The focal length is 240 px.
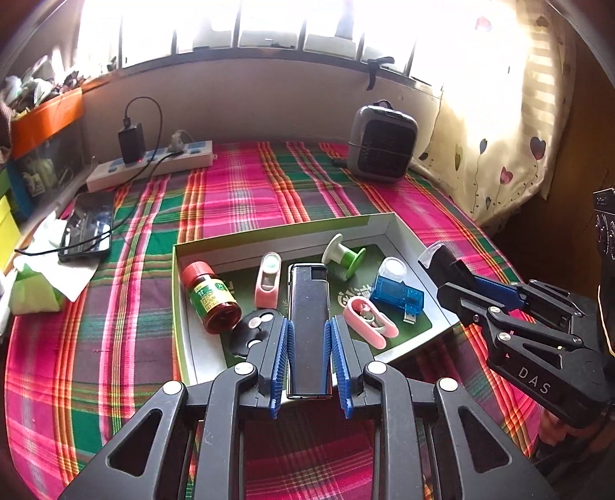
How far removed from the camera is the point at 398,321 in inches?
7.96

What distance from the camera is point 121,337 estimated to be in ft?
0.492

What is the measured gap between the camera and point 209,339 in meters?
0.167

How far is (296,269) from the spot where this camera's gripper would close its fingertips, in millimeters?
32

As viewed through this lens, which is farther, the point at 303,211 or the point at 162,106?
the point at 162,106

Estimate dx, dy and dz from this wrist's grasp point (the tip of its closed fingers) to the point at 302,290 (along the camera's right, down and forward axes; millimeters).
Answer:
(-2, -19, 2)

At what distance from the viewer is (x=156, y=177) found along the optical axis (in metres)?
0.324

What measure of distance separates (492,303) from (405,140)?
332mm

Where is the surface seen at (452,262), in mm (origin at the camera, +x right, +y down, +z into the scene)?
(106, 1, 149)

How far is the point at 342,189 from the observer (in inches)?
14.06

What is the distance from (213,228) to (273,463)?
23.8cm

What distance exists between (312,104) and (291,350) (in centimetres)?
52.4

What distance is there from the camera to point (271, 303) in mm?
184

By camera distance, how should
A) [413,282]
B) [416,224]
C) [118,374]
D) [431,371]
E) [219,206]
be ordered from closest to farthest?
[118,374] < [431,371] < [413,282] < [219,206] < [416,224]

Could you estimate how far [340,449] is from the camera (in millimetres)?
125

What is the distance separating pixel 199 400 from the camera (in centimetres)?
6.3

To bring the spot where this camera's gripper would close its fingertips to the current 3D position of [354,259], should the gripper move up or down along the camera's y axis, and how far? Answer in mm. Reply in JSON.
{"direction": "up", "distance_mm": 37}

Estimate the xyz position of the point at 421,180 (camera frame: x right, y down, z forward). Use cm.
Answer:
(25.2, -17.9, 45.8)

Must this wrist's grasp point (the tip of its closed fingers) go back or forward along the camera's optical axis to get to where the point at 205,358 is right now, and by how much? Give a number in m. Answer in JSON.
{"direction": "forward", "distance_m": 0.025}

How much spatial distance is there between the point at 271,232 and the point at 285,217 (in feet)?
0.243

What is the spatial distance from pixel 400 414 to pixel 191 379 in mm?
134

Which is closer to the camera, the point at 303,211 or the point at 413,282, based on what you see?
the point at 413,282

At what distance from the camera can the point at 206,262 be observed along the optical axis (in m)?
0.206

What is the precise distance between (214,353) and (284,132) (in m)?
0.489

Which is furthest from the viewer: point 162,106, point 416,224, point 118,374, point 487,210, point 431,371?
point 487,210

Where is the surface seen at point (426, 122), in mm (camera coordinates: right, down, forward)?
(319, -371, 493)

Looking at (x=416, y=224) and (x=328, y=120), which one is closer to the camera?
(x=416, y=224)
